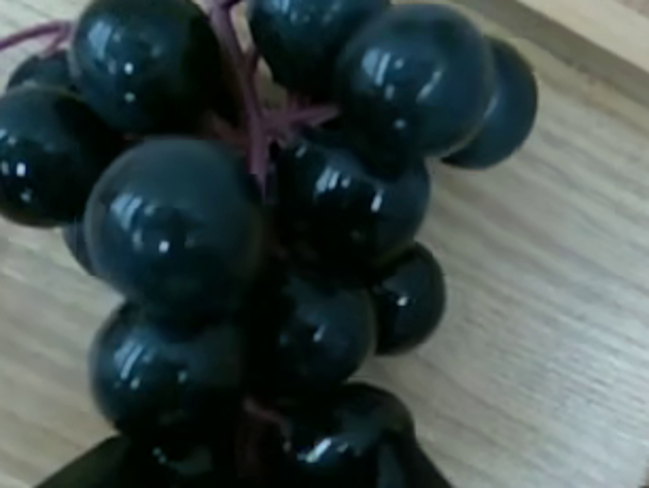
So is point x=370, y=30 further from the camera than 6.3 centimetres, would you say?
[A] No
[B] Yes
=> B
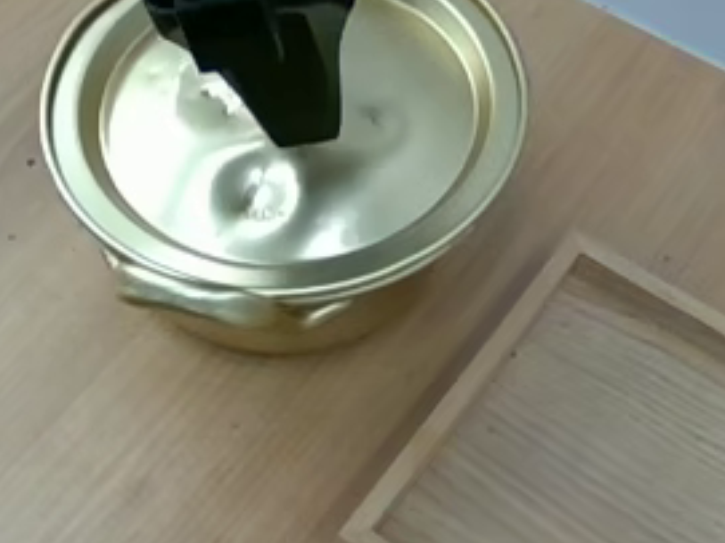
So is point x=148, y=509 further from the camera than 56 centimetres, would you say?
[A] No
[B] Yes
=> A
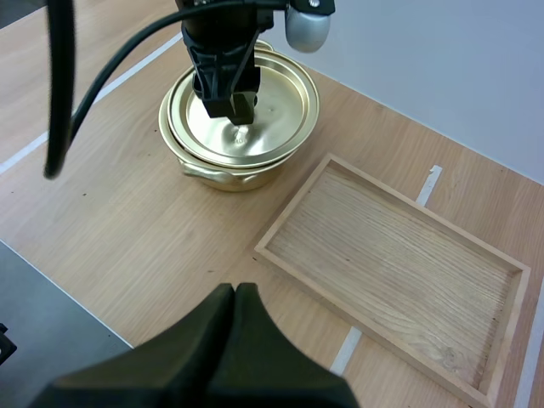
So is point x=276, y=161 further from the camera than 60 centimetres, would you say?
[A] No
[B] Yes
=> A
